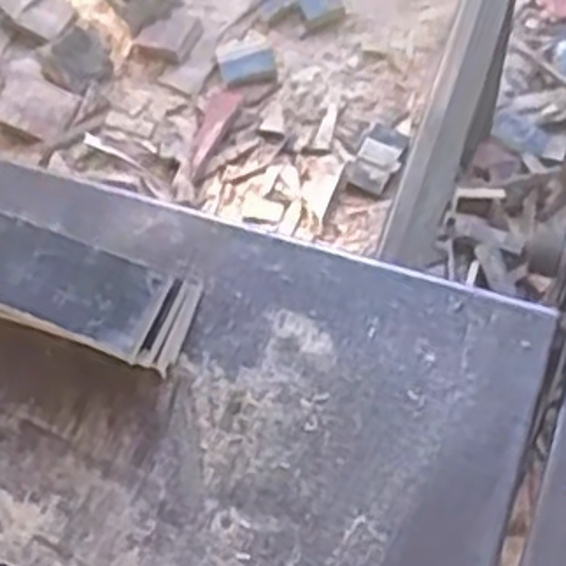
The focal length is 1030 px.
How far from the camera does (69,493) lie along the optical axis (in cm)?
70.8

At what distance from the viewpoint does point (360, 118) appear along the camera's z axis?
878 millimetres

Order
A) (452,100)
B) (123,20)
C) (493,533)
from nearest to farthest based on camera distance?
(493,533) → (452,100) → (123,20)

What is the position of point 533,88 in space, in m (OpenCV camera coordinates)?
(0.343, -0.266, 1.405)

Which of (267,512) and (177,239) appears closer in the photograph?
(267,512)

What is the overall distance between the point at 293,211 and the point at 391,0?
23.3 centimetres

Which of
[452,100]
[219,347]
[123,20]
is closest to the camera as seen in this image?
[219,347]

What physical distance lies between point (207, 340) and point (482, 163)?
69.6cm

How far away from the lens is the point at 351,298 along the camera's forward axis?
28.90 inches

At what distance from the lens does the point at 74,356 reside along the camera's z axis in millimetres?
743

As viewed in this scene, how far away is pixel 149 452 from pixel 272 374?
0.100 m

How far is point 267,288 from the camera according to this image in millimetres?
745

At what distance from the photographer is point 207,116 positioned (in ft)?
2.894

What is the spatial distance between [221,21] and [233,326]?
1.090 ft

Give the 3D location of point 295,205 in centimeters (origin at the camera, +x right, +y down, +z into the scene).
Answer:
(1.0, -6.3, 84.0)

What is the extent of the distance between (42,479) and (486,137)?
0.831 metres

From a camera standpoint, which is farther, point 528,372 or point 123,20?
point 123,20

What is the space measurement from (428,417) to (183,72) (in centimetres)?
39.9

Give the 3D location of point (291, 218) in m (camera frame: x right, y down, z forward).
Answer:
(0.007, -0.053, 0.837)

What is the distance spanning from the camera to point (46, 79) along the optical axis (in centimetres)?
91.0

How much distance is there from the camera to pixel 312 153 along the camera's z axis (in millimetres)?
861

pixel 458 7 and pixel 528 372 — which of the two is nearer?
pixel 528 372

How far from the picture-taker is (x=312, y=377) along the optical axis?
2.351 ft
